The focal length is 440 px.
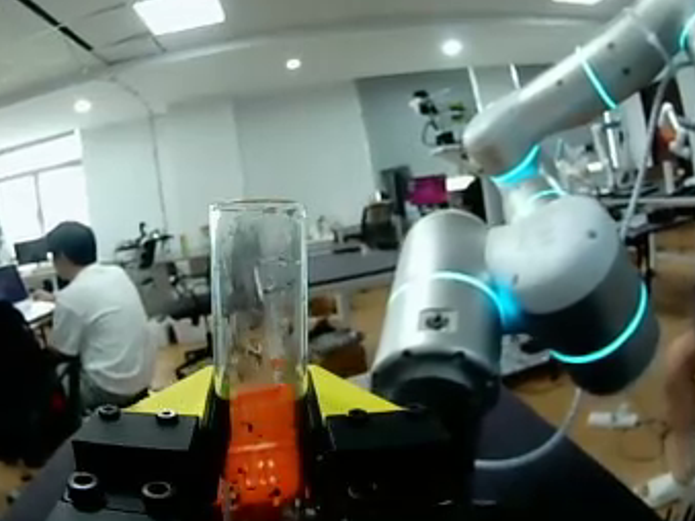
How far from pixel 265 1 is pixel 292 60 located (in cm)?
124.9

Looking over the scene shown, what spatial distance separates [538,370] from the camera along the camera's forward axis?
221.5 centimetres

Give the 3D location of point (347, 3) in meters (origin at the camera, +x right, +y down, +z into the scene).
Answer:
(0.081, -2.105, 3.165)

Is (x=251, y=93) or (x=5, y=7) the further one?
(x=251, y=93)

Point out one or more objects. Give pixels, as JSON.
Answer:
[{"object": "test tube", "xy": [257, 308]}]

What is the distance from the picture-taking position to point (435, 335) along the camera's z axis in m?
0.291

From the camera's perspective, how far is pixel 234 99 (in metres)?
4.811

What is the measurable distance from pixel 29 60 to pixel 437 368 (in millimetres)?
3847

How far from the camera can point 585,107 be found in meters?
0.541

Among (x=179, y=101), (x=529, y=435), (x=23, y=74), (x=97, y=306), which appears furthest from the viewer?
(x=179, y=101)

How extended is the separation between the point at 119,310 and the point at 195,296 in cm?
140.6

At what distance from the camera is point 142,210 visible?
15.419 feet

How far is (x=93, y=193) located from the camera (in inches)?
178.42

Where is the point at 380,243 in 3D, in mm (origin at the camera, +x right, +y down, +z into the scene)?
(370, -189, 4891)

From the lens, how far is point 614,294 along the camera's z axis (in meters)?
0.278

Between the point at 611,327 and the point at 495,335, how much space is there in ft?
0.316

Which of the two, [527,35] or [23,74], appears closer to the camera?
[23,74]

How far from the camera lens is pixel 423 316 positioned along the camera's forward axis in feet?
1.014
